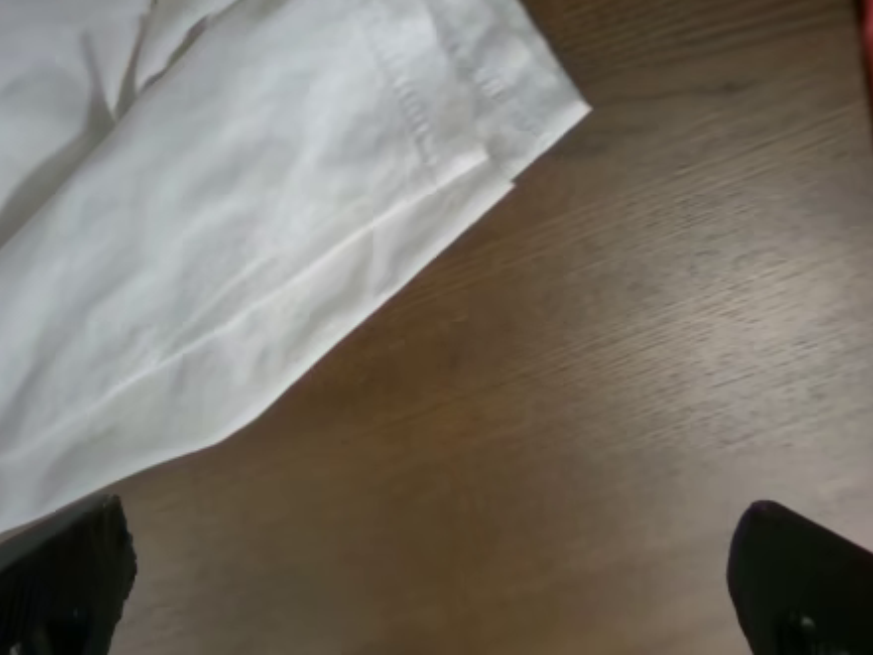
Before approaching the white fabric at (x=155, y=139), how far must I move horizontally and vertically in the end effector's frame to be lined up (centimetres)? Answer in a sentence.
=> To line the gripper up with the white fabric at (x=155, y=139) in its own frame, it should move 9.2 centimeters to the left and 3.0 centimeters up.
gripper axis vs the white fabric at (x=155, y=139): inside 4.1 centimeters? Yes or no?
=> no
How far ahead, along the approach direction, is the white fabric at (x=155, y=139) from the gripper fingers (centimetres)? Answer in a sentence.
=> Ignoring sideways offset, the white fabric at (x=155, y=139) is ahead of the fingertips along the gripper's pointing direction by 14.3 centimeters.
